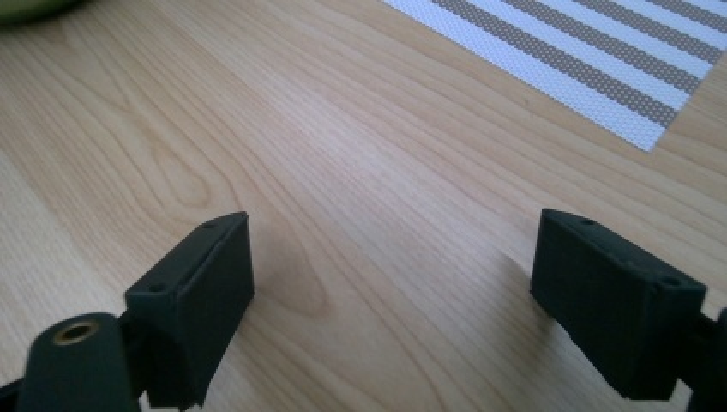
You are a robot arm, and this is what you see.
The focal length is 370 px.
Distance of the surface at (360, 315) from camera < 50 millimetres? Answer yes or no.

no

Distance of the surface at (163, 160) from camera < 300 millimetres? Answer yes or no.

yes

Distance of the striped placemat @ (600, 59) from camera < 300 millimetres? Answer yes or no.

yes

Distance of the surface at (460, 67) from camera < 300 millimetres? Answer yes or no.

yes

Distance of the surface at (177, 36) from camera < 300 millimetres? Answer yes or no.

yes

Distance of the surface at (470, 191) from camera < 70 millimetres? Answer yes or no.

no

